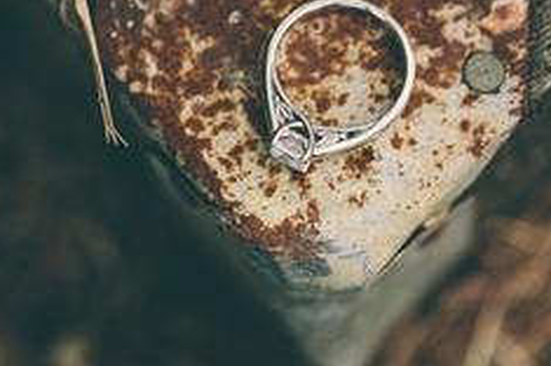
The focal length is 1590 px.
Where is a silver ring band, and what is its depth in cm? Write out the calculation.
Position in the image: (296, 123)
Edge pixels: (284, 163), (376, 8)
Span in the image = sqrt((376 - 284)^2 + (163 - 8)^2) = 180 px
Real span ≈ 2.1 cm
Distance = focal length * real span / span in the image = 1590 * 2.1 / 180 = 18.6 cm
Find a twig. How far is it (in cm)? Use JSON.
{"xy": [85, 8], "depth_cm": 19.8}
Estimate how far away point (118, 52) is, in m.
0.200
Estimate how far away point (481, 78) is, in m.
0.193
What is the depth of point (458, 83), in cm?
19.4
